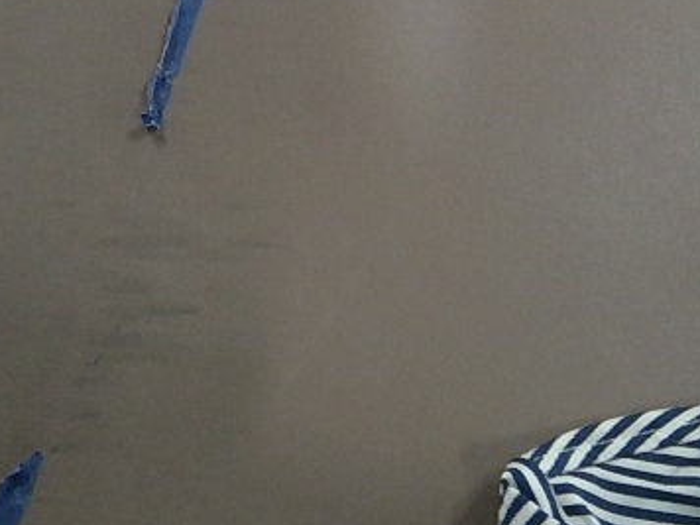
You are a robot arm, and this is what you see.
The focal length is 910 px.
Operator: what is distance of the spot at column 207, row 305 to the camera
[A] 10.8in [B] 16.0in [C] 4.9in [D] 7.3in
Robot: A
Operator: Kindly provide the distance between the spot at column 203, row 323 and the spot at column 229, row 264. Answer in inches.
Robot: 0.8in
Operator: How long would a straight line from the spot at column 457, row 144 to the spot at column 266, row 174 be?
[A] 1.4in [B] 0.5in [C] 2.6in [D] 0.8in
Robot: C
Operator: What distance separates the spot at column 229, row 264 from the camera?
[A] 11.1in [B] 5.2in
Robot: A
Operator: From this vantage point, how far off is the spot at column 99, row 205?
[A] 11.2in [B] 15.8in
Robot: A
Operator: Depth check: is the spot at column 203, row 323 in front of the spot at column 394, row 40 from the camera's point of view?
[A] Yes [B] No
Robot: A
Operator: Is distance camera to the spot at column 457, row 144 smaller than 7in?
[A] No [B] Yes
Robot: A
